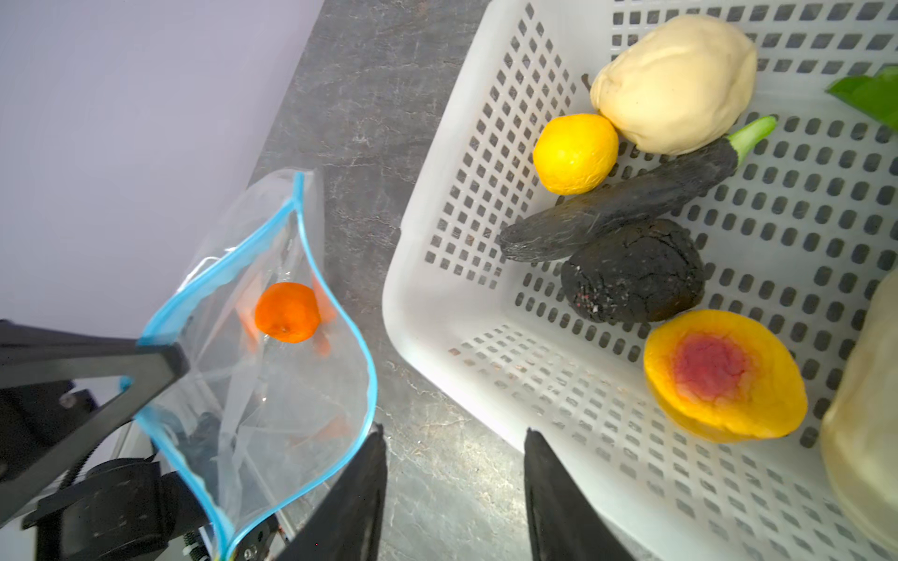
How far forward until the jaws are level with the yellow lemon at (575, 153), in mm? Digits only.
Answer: 152
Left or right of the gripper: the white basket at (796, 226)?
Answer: right
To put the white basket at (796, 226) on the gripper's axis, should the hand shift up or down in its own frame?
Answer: up
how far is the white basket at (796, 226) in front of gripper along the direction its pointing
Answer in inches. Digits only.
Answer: 4.3
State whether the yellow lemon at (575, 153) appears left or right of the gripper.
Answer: right
